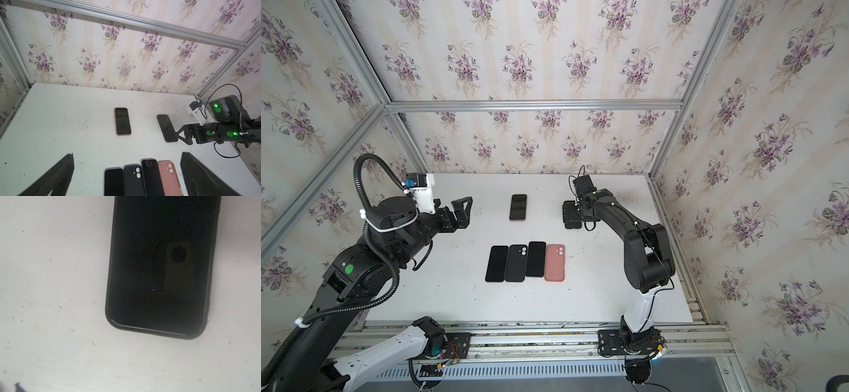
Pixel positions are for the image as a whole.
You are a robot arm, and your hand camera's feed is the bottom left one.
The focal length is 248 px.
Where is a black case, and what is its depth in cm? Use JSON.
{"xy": [167, 220], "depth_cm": 17.9}
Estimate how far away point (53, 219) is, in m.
0.197
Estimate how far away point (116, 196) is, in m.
0.185
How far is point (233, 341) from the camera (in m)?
0.181
